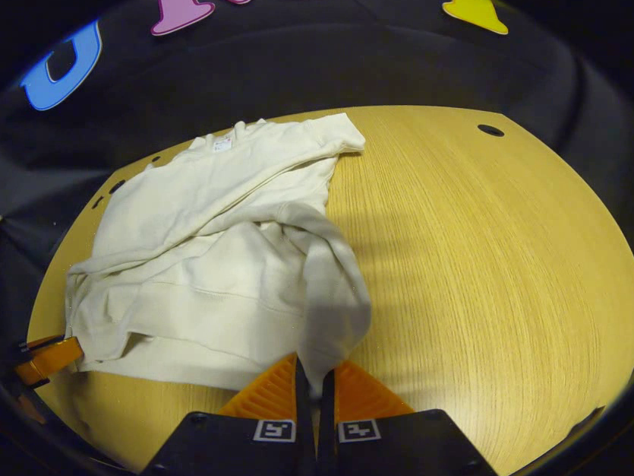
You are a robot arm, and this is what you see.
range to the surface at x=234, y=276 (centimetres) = 18.6
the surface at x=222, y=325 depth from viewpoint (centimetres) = 16.1
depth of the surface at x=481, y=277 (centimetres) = 18.1
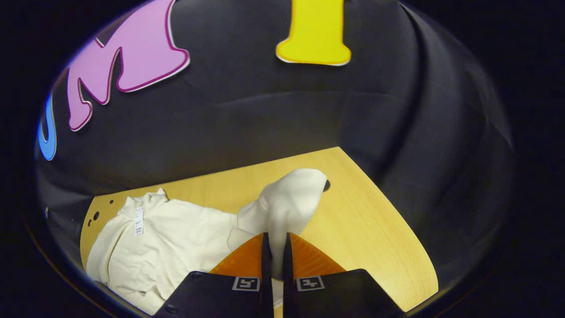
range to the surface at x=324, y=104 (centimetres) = 37.1
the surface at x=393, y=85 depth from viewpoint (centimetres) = 35.8
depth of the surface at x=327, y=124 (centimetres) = 42.6
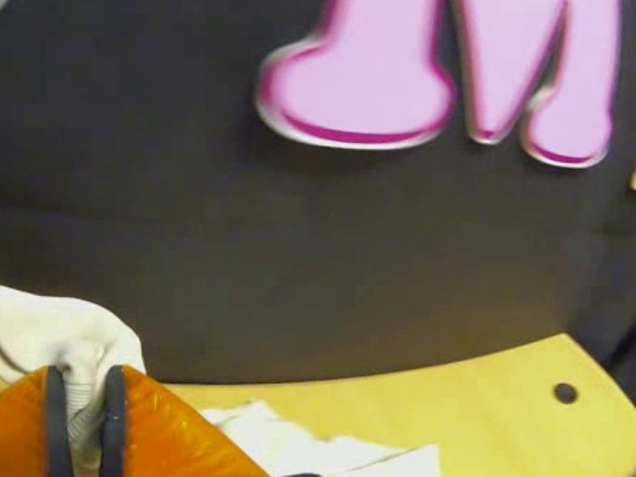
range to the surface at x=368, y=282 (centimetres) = 34.3
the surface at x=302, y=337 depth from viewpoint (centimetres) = 37.8
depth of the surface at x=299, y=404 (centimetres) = 42.9
